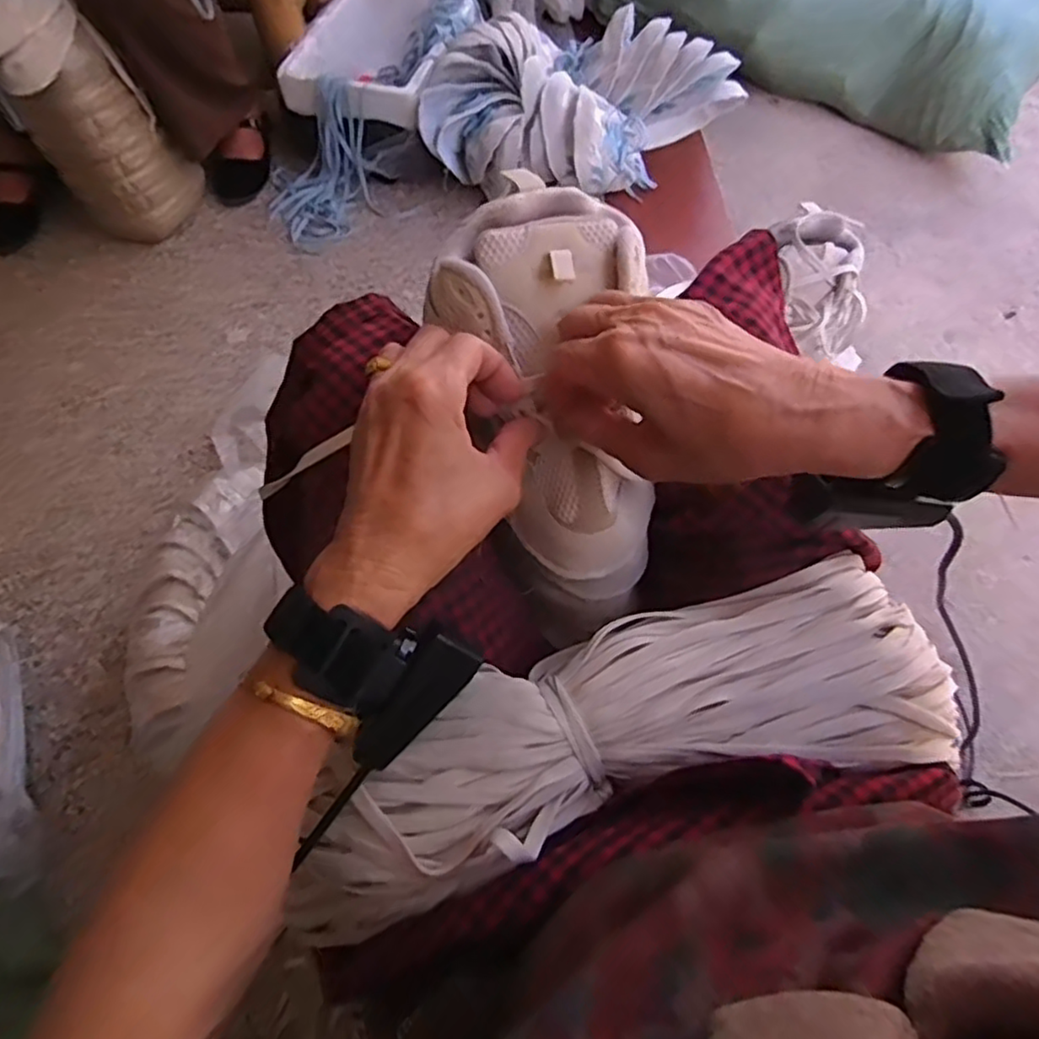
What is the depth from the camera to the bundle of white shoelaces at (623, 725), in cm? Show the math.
Edges: (293, 876), (952, 677)
Real size parallel to the image plane ≈ 35.4 cm
Size in the image = √((952 - 293)² + (876 - 677)²) = 688 px
Focal length ≈ 650 px
Depth = focal length · real size / size in the image = 650 · 35.4 / 688 = 33.4 cm
